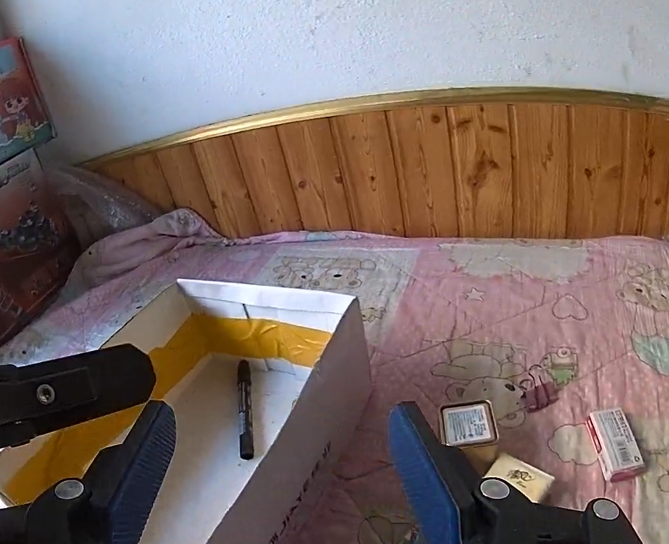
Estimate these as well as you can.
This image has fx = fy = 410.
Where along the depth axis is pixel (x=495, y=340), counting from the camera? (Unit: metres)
0.435 m
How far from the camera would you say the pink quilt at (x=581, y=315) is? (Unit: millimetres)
435 mm
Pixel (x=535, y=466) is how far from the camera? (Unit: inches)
11.6 in
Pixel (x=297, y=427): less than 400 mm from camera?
Yes
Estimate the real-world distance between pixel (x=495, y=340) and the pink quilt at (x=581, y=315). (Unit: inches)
4.9 in
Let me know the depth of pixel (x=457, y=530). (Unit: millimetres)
69 mm
